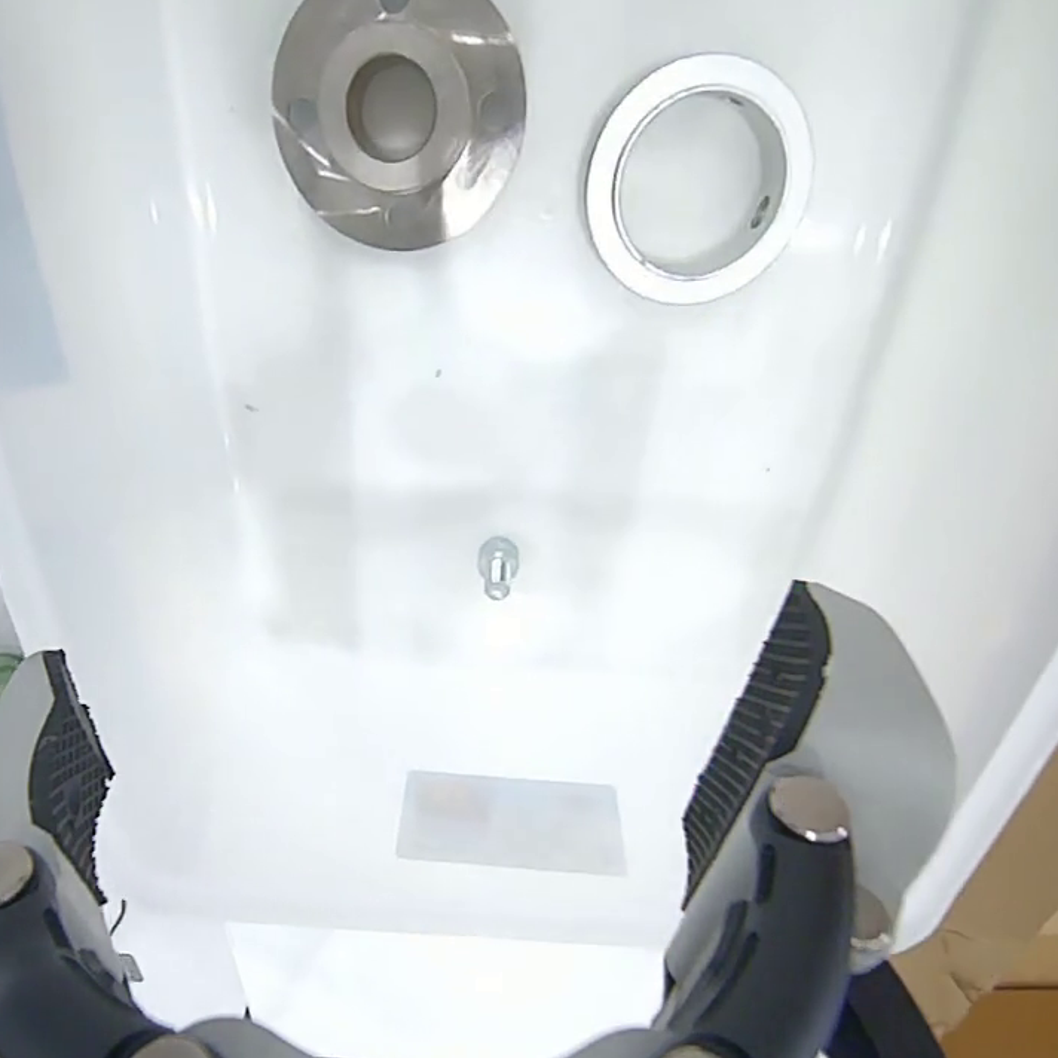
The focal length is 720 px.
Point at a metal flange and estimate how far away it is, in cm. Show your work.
Position in the image: (400, 121)
Endpoints: (272, 101), (525, 101)
Apparent span = 525 − 272 = 253 px
Physical span ≈ 5.4 cm
Depth = focal length × physical span ÷ apparent span = 720 × 5.4 ÷ 253 = 15.4 cm
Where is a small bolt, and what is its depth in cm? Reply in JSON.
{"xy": [497, 568], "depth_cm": 21.4}
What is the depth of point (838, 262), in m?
0.17
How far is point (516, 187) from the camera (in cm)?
16.5
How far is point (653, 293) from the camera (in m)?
0.16
